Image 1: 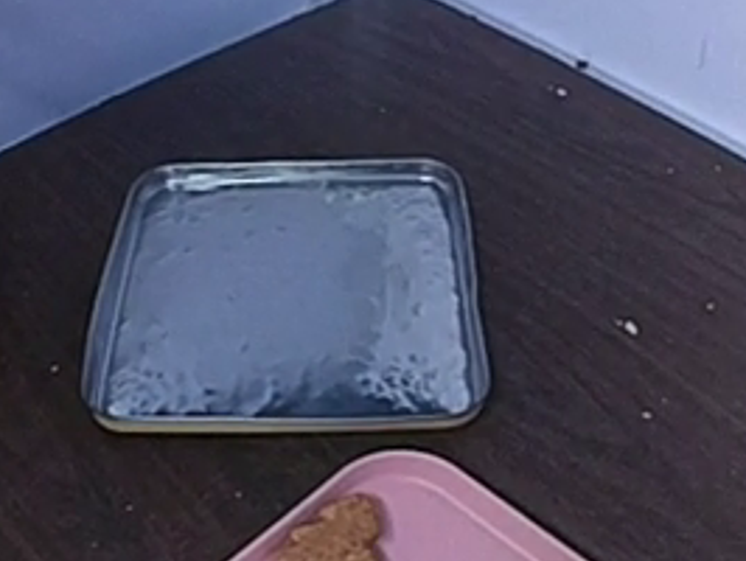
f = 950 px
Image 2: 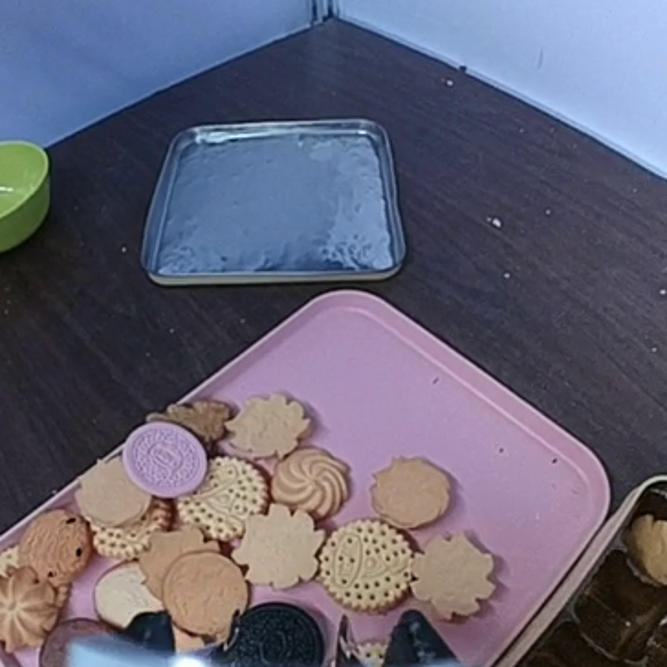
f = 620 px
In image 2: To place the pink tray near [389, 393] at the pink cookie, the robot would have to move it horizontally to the left in the image.
